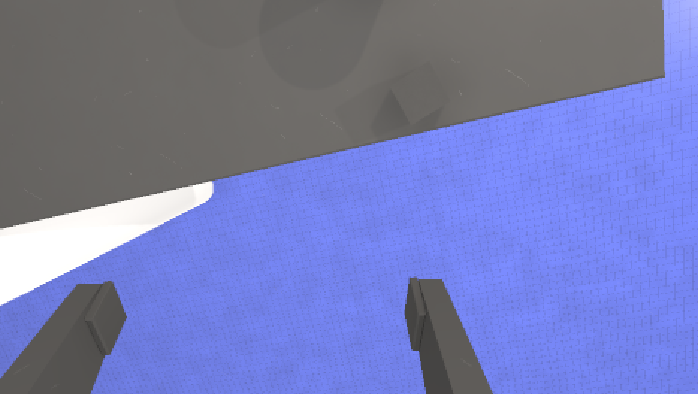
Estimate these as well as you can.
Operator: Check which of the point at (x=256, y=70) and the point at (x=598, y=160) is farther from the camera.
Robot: I think the point at (x=598, y=160).
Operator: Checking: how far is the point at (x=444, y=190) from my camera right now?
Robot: Roughly 1091 mm.
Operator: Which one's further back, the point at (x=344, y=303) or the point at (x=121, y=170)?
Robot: Looks like the point at (x=344, y=303).
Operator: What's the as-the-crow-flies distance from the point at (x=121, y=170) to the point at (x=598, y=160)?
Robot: Around 966 mm.
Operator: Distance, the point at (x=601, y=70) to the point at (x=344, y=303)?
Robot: Looks like 888 mm.
